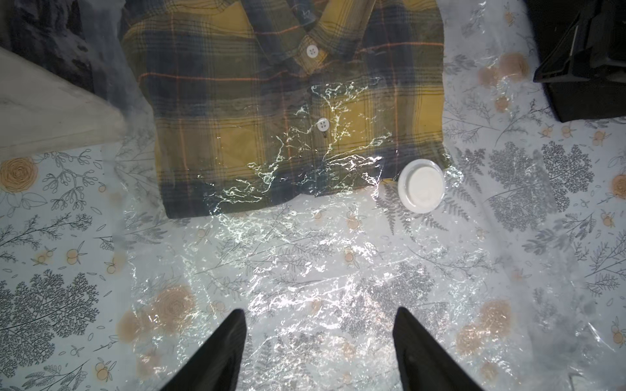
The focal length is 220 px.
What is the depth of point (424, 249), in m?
0.257
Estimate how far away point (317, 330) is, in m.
0.240
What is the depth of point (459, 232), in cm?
26.1
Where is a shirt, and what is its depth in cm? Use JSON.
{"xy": [294, 93], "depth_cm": 21.5}
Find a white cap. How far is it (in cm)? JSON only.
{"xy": [420, 181], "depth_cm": 22.1}
